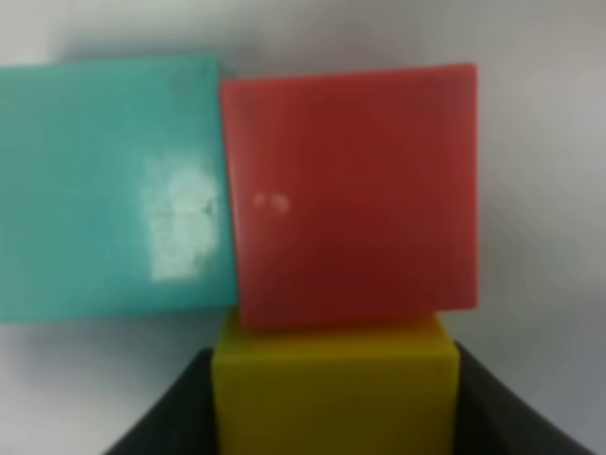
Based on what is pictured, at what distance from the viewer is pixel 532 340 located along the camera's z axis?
13.6cm

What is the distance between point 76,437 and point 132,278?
0.213 feet

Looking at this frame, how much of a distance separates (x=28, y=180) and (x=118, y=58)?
0.041 metres

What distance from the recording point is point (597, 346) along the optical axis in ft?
0.447

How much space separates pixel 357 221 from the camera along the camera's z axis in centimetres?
9.2

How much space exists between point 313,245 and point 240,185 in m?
0.015

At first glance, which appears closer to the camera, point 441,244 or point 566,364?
point 441,244

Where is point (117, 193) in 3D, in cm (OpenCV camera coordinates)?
(-3.0, -0.6, 9.5)

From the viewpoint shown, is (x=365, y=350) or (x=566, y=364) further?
(x=566, y=364)

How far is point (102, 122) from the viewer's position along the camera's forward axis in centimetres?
9.3

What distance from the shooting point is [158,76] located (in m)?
0.092

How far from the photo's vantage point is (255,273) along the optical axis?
0.094m

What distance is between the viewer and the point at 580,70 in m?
0.125

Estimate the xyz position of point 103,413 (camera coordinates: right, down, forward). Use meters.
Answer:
(-0.048, 0.044, 0.139)

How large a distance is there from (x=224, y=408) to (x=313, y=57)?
74mm

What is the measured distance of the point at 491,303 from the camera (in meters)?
0.134

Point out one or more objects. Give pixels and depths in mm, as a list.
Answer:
- teal block (115, 185): 95 mm
- red block (350, 190): 91 mm
- yellow block (331, 384): 98 mm

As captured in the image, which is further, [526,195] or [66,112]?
[526,195]
